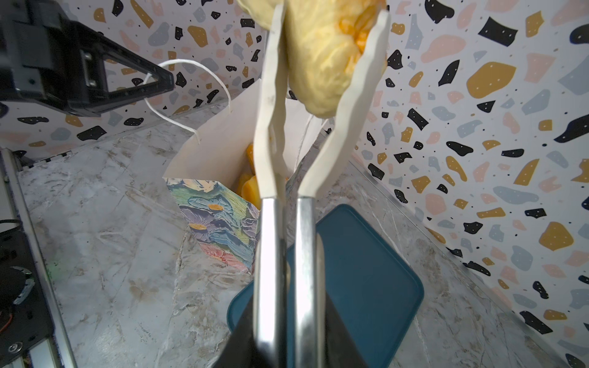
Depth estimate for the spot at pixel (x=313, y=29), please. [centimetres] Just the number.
8.7
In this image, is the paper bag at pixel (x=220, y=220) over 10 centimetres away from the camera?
Yes
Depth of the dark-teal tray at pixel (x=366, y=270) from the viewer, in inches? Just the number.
18.7
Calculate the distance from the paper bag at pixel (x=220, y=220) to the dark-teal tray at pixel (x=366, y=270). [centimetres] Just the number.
36.0
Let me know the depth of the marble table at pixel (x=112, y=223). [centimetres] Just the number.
42.8
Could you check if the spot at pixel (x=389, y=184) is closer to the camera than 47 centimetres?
No
